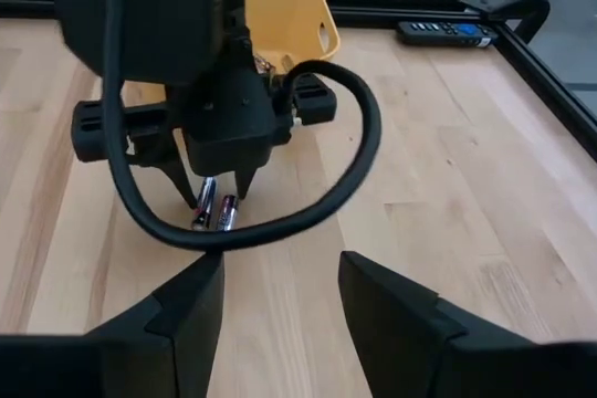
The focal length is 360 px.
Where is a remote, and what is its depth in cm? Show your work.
Position in the image: (419, 33)
Edges: (397, 33), (496, 35)
Size in the image = √((496 − 397)² + (35 − 33)²) = 99 px
Real size ≈ 14.1 cm
Distance from the camera = focal length × real size / size in the image = 360 × 14.1 / 99 = 51.3 cm
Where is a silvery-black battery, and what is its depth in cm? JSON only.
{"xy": [208, 191], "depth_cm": 30.9}
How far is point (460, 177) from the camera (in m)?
0.35
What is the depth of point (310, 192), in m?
0.33
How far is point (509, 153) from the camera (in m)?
0.38
